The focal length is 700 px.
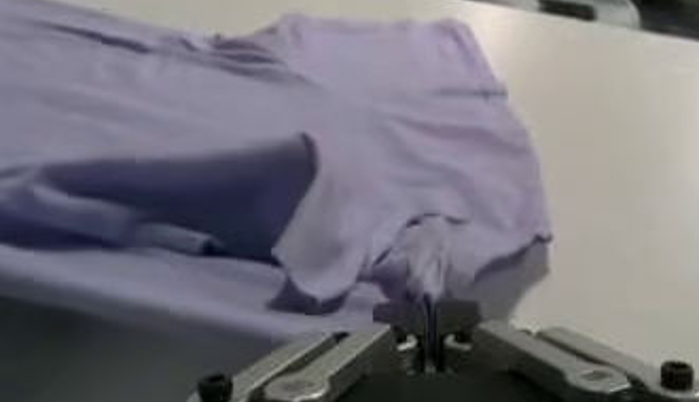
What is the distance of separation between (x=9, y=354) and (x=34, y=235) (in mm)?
49

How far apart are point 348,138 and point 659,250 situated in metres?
0.180

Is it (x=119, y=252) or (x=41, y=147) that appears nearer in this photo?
(x=119, y=252)

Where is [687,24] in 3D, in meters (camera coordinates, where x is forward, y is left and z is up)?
(2.935, -1.495, 0.785)

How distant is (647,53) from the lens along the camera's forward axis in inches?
22.42

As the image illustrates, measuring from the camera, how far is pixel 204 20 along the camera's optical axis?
1.817ft

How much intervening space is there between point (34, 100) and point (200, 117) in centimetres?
9.3

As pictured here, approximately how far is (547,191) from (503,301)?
10.1 centimetres

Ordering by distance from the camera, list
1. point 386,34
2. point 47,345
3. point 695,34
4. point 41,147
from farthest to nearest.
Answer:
point 695,34 → point 386,34 → point 41,147 → point 47,345

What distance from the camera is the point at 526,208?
0.357 metres

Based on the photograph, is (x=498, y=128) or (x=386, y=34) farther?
(x=386, y=34)

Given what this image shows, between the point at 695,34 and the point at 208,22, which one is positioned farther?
the point at 695,34

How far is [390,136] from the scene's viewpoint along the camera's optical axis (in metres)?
0.398

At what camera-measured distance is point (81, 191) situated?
12.46 inches

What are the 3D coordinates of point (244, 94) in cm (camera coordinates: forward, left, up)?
(44.5, 6.2, 6.5)

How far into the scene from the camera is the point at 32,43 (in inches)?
19.28

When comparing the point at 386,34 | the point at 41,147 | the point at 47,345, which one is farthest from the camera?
the point at 386,34

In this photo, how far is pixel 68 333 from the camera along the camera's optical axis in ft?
0.992

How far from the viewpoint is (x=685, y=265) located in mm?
348

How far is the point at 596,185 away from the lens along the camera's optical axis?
15.87 inches

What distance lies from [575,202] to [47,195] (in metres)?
0.265

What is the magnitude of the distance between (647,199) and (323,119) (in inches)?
7.70

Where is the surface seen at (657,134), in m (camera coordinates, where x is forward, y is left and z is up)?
(0.458, -0.212, 0.046)
